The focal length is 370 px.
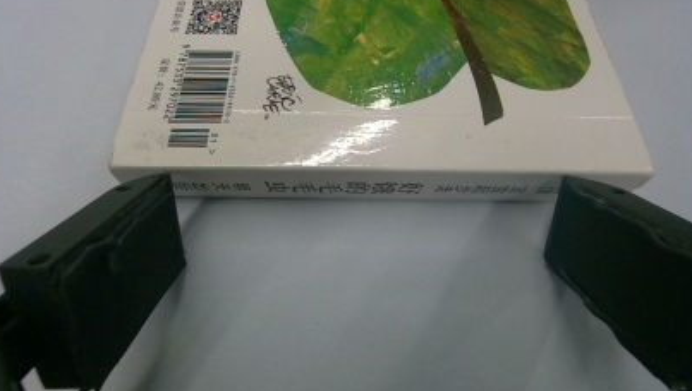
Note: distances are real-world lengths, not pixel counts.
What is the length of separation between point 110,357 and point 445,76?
0.297ft

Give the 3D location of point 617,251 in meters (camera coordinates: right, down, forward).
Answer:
(0.050, 0.010, 0.068)

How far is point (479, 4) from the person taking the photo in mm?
101

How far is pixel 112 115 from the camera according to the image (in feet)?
0.36

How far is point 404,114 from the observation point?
0.09 meters

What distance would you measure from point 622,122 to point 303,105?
0.07 meters

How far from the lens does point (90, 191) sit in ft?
0.33

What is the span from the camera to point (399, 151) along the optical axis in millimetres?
84

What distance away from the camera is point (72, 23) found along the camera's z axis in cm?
12.5

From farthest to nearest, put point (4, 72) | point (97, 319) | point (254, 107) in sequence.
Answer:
point (4, 72) > point (254, 107) > point (97, 319)

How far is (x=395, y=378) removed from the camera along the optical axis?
8.7cm

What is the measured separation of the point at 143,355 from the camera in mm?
87

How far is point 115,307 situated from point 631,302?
90 millimetres

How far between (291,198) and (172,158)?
0.108ft

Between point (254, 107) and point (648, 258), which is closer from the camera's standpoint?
point (648, 258)

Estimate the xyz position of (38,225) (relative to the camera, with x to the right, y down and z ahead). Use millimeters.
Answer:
(-82, 8, 97)

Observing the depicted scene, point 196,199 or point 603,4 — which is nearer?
point 196,199

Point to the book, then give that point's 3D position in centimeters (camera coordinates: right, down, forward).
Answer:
(380, 91), at (0.8, -2.5, 8.9)
